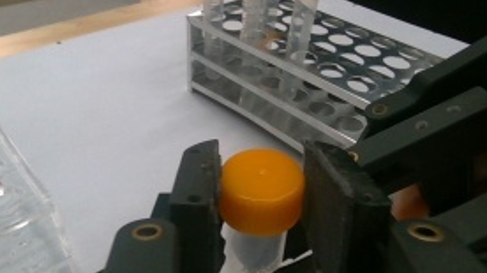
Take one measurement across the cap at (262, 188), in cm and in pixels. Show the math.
Real span ≈ 2.3 cm
Edges: (262, 150), (262, 235)
Span in the image = 235 − 150 = 85 px
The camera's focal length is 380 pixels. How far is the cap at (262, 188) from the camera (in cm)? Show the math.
Depth = focal length × real span / span in the image = 380 × 2.3 / 85 = 10.3 cm
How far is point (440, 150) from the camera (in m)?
0.121
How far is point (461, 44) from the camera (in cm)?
46.8
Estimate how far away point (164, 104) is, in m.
0.347
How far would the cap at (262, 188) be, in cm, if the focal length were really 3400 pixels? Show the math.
Depth = focal length × real span / span in the image = 3400 × 2.3 / 85 = 92.0 cm
